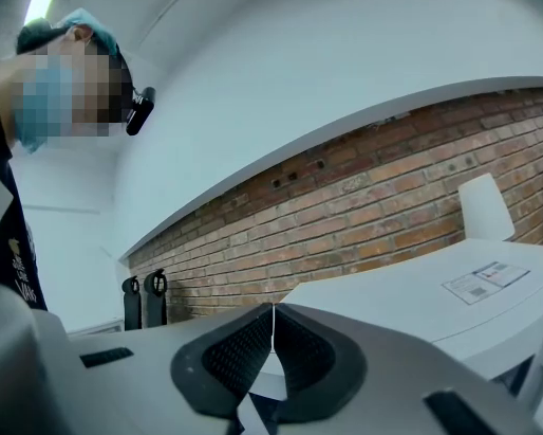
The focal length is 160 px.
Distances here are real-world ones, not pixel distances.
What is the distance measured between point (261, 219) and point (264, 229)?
45mm

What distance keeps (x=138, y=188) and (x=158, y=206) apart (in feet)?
1.669

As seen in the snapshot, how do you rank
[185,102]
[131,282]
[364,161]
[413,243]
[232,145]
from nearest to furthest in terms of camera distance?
[413,243], [364,161], [232,145], [185,102], [131,282]

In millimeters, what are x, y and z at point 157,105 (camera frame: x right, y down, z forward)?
(-1066, -1076, 1151)

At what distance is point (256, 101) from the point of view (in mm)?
584

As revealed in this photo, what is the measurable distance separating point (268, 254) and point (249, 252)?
3.99 inches

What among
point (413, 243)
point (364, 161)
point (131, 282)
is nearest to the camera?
point (413, 243)

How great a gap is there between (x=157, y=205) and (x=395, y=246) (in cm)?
126.6

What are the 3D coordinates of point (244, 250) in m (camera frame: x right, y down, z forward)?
(-0.127, 0.154, 0.733)

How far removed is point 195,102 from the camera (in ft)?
2.655

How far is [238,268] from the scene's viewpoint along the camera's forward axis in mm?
745

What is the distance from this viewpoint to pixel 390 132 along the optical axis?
46.6 cm

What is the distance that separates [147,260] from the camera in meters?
1.307

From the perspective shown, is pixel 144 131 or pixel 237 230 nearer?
pixel 237 230

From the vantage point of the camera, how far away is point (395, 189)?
45.8 cm

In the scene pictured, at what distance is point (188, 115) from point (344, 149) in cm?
90.9

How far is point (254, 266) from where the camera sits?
70.2 cm

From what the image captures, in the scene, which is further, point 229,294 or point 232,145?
point 229,294

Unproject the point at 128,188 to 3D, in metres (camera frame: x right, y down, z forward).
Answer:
(-1.507, -0.319, 1.340)

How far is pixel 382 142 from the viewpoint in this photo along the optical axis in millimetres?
481

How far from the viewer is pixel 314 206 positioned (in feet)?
1.946

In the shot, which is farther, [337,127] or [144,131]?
[144,131]

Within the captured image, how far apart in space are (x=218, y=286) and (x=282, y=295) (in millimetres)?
391
